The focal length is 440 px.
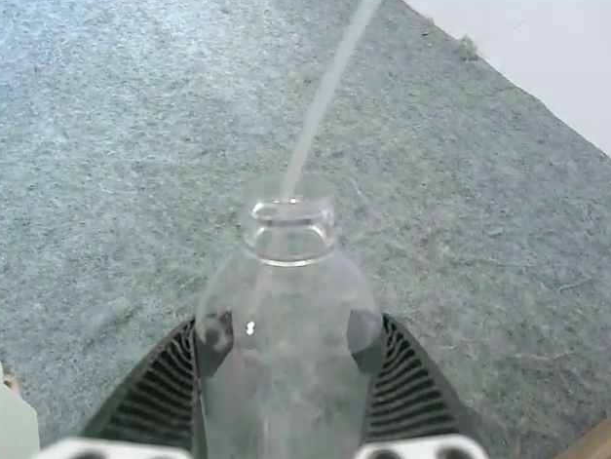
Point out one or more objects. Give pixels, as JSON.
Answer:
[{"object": "clear bottle", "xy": [285, 317]}]

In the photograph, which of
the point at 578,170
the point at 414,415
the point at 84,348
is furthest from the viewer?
the point at 578,170

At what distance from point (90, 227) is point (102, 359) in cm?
8.5

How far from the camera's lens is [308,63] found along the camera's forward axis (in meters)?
0.389

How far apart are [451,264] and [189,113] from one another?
0.223m

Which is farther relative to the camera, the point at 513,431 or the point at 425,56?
the point at 425,56

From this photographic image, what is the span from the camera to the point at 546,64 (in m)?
0.405

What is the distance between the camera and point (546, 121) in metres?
0.387

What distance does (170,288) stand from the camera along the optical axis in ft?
0.852

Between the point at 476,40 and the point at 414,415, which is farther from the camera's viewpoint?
the point at 476,40

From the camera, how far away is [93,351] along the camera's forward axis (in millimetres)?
236

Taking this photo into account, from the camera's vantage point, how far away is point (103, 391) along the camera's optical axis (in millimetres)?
226

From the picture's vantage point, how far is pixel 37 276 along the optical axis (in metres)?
0.255

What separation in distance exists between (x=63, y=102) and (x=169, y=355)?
0.984 ft

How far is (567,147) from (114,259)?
0.364 m

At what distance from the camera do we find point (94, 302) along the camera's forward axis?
0.823 feet

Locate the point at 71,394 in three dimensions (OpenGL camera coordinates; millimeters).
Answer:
(-118, -83, -224)

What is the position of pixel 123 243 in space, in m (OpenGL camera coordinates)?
(-0.112, -0.008, -0.273)
